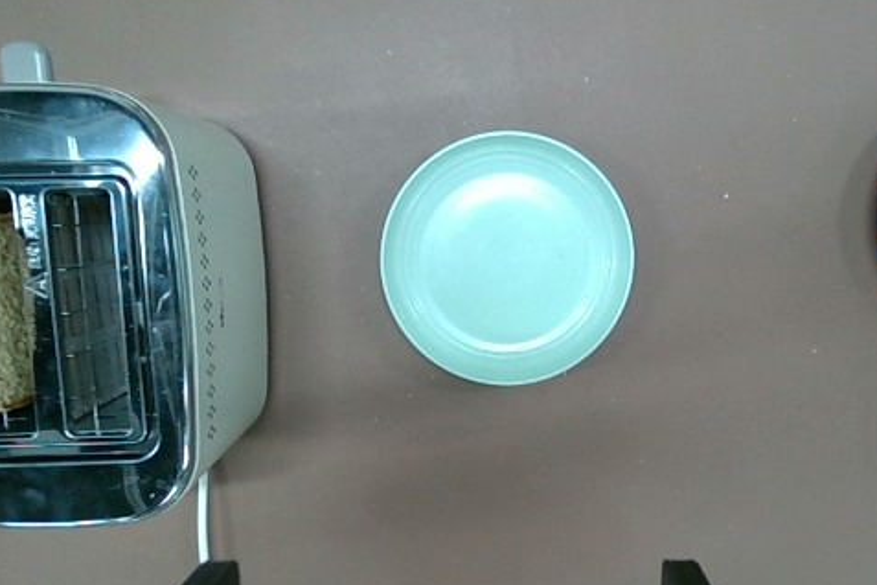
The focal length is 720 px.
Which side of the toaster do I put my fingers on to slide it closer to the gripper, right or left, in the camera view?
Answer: left
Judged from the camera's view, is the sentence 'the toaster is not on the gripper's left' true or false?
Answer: false
